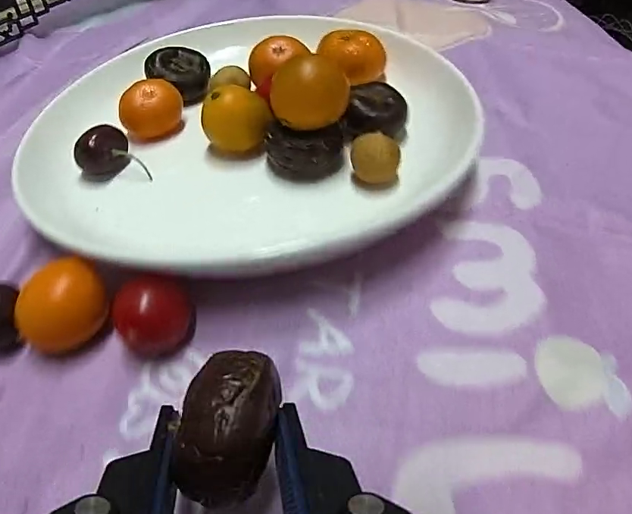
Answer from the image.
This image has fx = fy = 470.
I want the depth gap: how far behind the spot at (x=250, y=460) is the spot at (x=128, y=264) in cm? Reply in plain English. Around 6.3 cm, I think.
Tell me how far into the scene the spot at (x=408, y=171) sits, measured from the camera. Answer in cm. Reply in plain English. 22.7 cm from the camera.
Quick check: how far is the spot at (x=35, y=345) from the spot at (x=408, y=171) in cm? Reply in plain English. Approximately 18.6 cm.
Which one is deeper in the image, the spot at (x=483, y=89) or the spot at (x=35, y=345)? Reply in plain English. The spot at (x=483, y=89) is more distant.
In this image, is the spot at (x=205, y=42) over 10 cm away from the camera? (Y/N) Y
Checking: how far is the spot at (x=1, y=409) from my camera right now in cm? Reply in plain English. 14.8 cm.
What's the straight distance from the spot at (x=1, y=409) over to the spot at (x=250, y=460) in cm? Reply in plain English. They're about 12.3 cm apart.
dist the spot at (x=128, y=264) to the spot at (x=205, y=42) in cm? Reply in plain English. That's roughly 23.2 cm.
